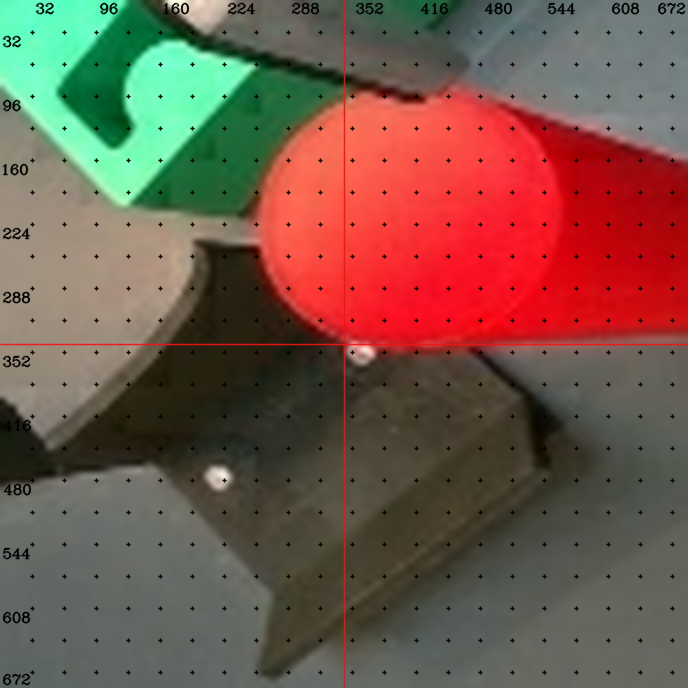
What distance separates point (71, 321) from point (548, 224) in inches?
11.6

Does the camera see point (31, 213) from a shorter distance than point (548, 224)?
No

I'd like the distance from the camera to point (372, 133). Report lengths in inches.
6.5

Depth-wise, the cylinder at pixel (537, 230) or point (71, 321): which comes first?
cylinder at pixel (537, 230)

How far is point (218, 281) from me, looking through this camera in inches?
11.9

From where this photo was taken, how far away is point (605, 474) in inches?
12.1

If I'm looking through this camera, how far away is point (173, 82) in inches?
12.6

